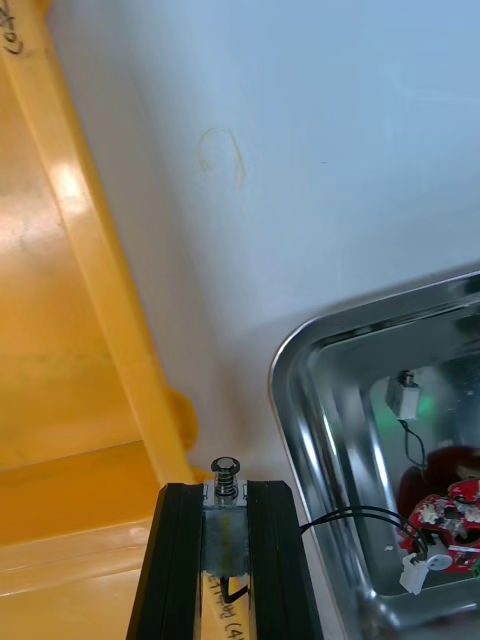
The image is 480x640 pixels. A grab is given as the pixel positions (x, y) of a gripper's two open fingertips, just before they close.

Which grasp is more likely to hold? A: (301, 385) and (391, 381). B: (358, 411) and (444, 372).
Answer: B

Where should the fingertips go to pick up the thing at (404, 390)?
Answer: [[376, 393], [429, 396]]

